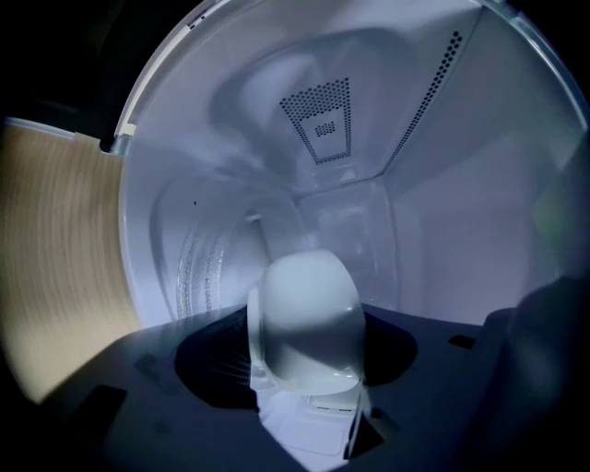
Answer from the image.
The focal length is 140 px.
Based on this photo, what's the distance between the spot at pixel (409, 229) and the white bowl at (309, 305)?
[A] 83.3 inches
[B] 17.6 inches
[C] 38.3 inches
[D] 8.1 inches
[D] 8.1 inches

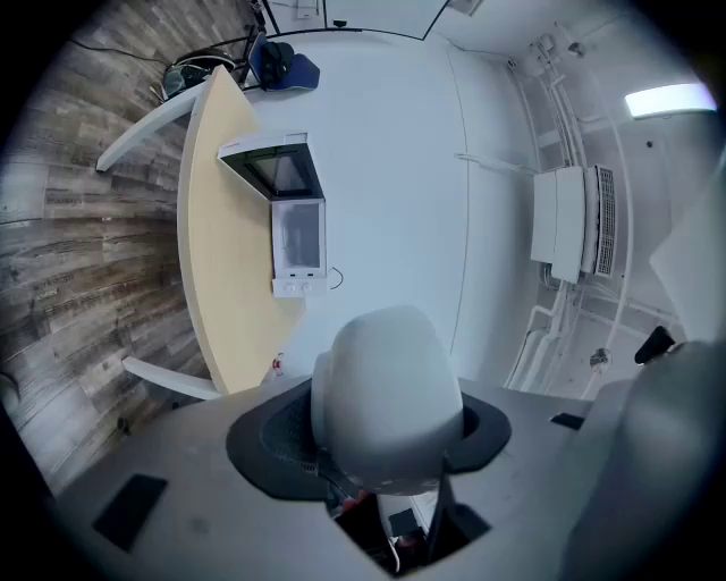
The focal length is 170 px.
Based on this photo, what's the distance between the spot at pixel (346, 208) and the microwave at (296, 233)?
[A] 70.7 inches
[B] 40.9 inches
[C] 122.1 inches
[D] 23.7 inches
[D] 23.7 inches

